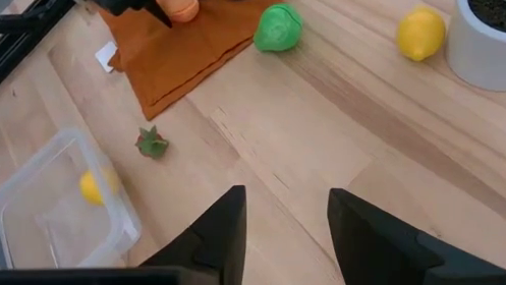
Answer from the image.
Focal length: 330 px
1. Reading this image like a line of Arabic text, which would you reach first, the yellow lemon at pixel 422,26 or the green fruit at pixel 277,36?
The yellow lemon
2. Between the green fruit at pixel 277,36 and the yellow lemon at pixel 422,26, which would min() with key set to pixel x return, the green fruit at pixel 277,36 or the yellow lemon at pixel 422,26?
The green fruit
